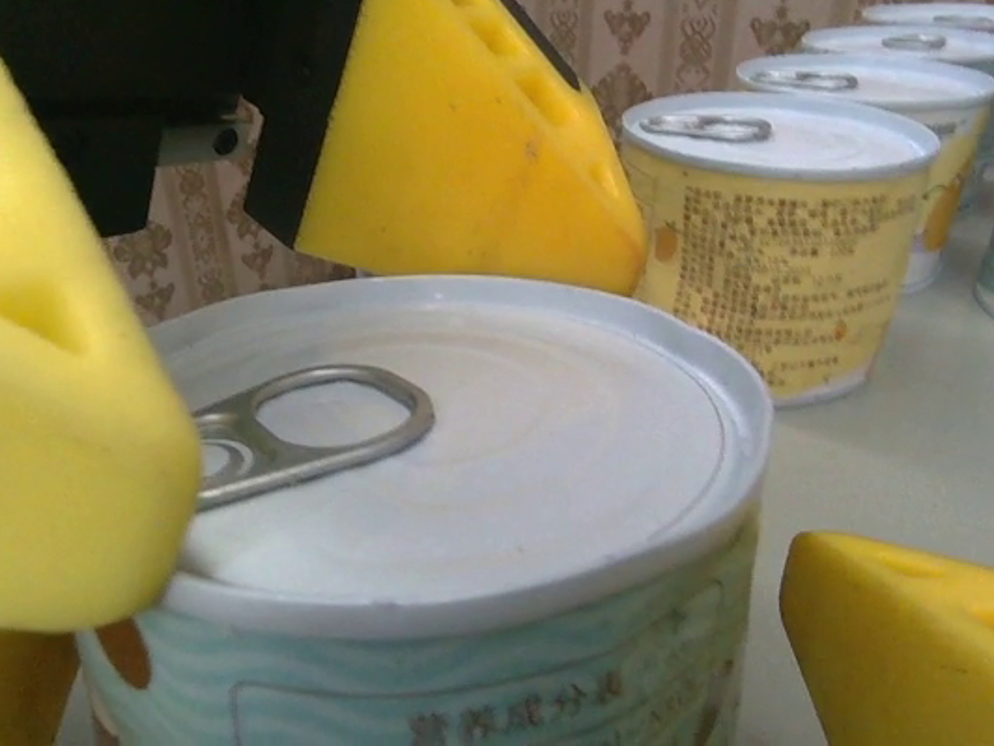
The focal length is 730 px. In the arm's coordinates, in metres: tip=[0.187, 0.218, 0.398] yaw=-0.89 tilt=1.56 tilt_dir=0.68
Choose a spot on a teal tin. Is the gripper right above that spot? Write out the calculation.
Teal tin: at (568, 516)
Going straight down, the gripper lands at: (436, 574)
Gap right in the image ≈ 0.013 m
Gap up in the image ≈ -0.021 m (as if seen from straight overhead; perspective puts the point's pixel above the landing spot)
Image right, in the arm's axes = (cos(yaw), sin(yaw)) = (cos(-0.89), sin(-0.89)) = (0.629, -0.777)
Image up, in the arm's axes = (-sin(yaw), cos(yaw)) = (0.777, 0.629)
Move = gap right × image right + gap up × image up = 0.013 × (0.629, -0.777) + (-0.021) × (0.777, 0.629) = (-0.008, -0.023) m
Target = tip + move = (0.187, 0.218) + (-0.008, -0.023) = (0.179, 0.195) m
Length of the move = √((-0.008)² + (-0.023)²) = 0.024 m
Lined up (within 0.02 m)? 0.024 ≥ 0.02, so no
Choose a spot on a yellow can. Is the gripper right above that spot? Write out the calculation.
Yellow can: at (778, 199)
Going straight down, the gripper lands at: (436, 574)
Gap right in the image ≈ 0.078 m
Gap up in the image ≈ 0.084 m
Image right, in the arm's axes = (cos(yaw), sin(yaw)) = (cos(-0.89), sin(-0.89)) = (0.629, -0.777)
Image up, in the arm's axes = (-sin(yaw), cos(yaw)) = (0.777, 0.629)
Move = gap right × image right + gap up × image up = 0.078 × (0.629, -0.777) + 0.084 × (0.777, 0.629) = (0.114, -0.008) m
Target = tip + move = (0.187, 0.218) + (0.114, -0.008) = (0.301, 0.210) m
Length of the move = √(0.114² + (-0.008)²) = 0.114 m
Lined up (within 0.02 m)? 0.114 ≥ 0.02, so no
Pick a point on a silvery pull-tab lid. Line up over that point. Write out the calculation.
Silvery pull-tab lid: at (262, 464)
Going straight down, the gripper lands at: (436, 574)
Gap right in the image ≈ -0.015 m
Gap up in the image ≈ -0.014 m (as if seen from straight overhead; perspective puts the point's pixel above the landing spot)
Image right, in the arm's axes = (cos(yaw), sin(yaw)) = (cos(-0.89), sin(-0.89)) = (0.629, -0.777)
Image up, in the arm's axes = (-sin(yaw), cos(yaw)) = (0.777, 0.629)
Move = gap right × image right + gap up × image up = -0.015 × (0.629, -0.777) + (-0.014) × (0.777, 0.629) = (-0.020, 0.003) m
Target = tip + move = (0.187, 0.218) + (-0.020, 0.003) = (0.167, 0.221) m
Length of the move = √((-0.020)² + 0.003²) = 0.02022 m
Already lined up (within 0.02 m)? 0.02022 ≥ 0.02, so no
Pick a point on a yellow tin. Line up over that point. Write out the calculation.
Yellow tin: at (942, 96)
Going straight down, the gripper lands at: (436, 574)
Gap right in the image ≈ 0.152 m
Gap up in the image ≈ 0.145 m
Image right, in the arm's axes = (cos(yaw), sin(yaw)) = (cos(-0.89), sin(-0.89)) = (0.629, -0.777)
Image up, in the arm's axes = (-sin(yaw), cos(yaw)) = (0.777, 0.629)
Move = gap right × image right + gap up × image up = 0.152 × (0.629, -0.777) + 0.145 × (0.777, 0.629) = (0.208, -0.027) m
Target = tip + move = (0.187, 0.218) + (0.208, -0.027) = (0.395, 0.191) m
Length of the move = √(0.208² + (-0.027)²) = 0.210 m
Already lined up (within 0.02 m)? 0.210 ≥ 0.02, so no
